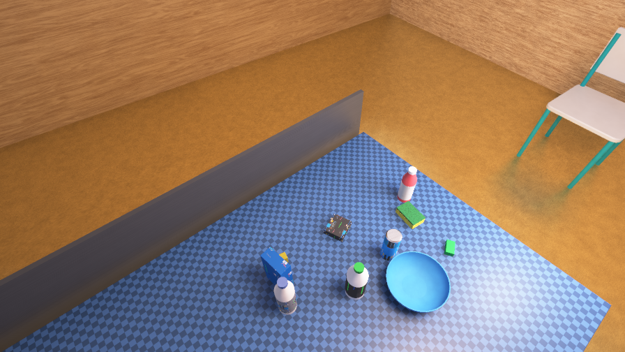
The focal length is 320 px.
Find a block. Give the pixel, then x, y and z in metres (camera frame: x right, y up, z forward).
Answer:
(449,248), at (0.485, -0.256, 1.121)

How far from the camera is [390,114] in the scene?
108.34 inches

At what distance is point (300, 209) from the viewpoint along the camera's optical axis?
4.170ft

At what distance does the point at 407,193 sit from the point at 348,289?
17.90 inches

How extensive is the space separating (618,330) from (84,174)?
3.423 meters

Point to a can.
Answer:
[390, 244]

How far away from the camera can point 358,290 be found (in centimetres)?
97.3

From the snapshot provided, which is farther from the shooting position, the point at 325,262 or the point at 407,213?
the point at 407,213

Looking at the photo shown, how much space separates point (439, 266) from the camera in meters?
1.044

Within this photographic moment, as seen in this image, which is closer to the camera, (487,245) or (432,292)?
(432,292)

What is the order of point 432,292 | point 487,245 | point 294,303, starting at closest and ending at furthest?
point 294,303, point 432,292, point 487,245

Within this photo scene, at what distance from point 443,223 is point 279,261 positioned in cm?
65.9

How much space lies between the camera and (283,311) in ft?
3.238

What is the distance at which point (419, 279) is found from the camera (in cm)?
106.4

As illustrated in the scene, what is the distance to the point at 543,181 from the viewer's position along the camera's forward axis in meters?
2.222

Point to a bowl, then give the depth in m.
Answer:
(418, 281), 1.060 m

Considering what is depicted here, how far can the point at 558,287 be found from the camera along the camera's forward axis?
1041mm

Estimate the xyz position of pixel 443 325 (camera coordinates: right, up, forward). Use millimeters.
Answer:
(403, -459, 971)

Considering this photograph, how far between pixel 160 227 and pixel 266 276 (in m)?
0.419

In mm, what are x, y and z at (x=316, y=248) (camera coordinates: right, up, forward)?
(14, -265, 1153)

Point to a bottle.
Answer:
(285, 296)
